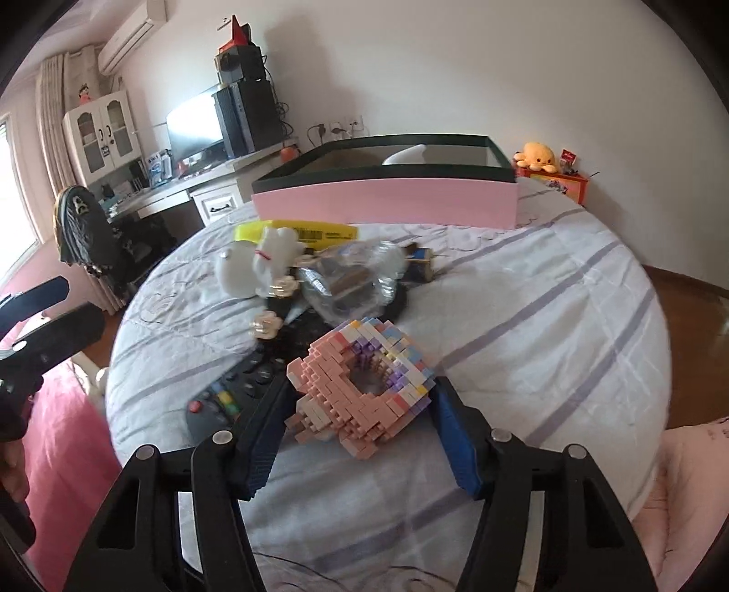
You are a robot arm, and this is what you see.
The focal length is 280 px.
Checking the striped round table at (546, 318) against the spot at (263, 422), the farther from the camera turns out to be the striped round table at (546, 318).
Taking depth into account, the black remote at (227, 401) and the spot at (493, 114) are one hundred forty-one centimetres apart.
As the crow flies, the spot at (591, 381) to the striped round table at (546, 318) is five centimetres.
From where the picture was taken, the black remote at (227, 401) is about twelve centimetres away.
The photo places the spot at (221, 193) at a depth of ninety-nine centimetres.
